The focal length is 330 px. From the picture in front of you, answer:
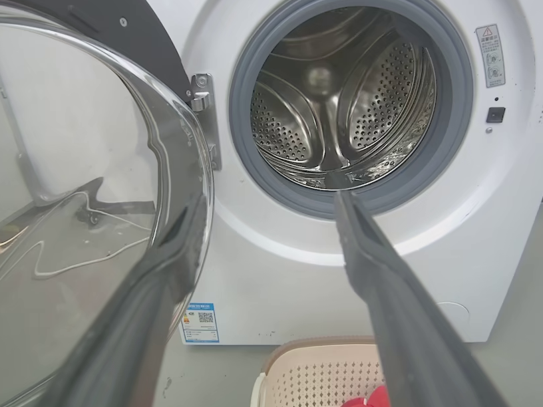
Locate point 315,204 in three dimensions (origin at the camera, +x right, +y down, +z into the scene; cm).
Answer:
(7.1, 0.2, 53.2)

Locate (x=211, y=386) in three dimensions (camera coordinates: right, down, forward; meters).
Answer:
(-0.114, 0.347, 0.640)

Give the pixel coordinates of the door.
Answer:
(6, 150)

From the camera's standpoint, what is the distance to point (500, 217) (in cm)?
50.7

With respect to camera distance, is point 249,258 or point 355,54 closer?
point 249,258

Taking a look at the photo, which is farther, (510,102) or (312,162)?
(312,162)

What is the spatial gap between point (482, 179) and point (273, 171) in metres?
0.324

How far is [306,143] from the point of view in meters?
0.849

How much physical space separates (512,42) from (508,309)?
0.620 m

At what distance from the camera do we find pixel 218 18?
40.2 centimetres

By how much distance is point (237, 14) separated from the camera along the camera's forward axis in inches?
15.71

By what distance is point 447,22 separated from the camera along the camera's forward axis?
391 millimetres

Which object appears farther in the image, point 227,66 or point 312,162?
point 312,162

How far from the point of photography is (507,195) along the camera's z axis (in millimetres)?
487

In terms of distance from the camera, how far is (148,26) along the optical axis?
312 millimetres

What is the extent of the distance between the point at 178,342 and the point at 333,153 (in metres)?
0.588

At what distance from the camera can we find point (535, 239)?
0.951 meters

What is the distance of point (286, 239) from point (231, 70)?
0.284m
